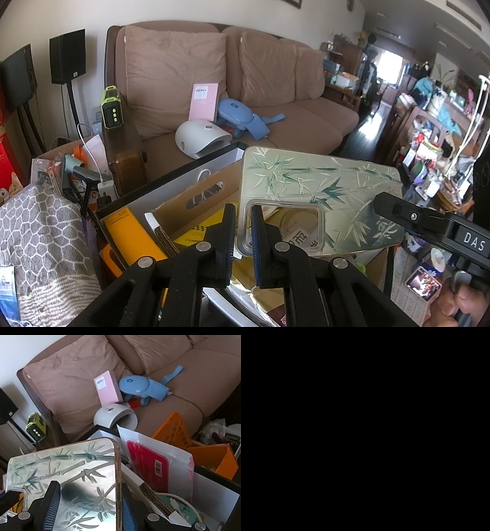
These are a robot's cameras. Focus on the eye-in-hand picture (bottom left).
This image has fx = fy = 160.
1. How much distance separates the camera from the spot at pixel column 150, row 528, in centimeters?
7.1
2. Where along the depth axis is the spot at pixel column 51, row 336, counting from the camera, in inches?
37.7
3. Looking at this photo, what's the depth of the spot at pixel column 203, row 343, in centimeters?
107.5
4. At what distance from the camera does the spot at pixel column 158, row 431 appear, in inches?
21.9
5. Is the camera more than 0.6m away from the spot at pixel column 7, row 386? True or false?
true
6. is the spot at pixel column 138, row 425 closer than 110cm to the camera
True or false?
true
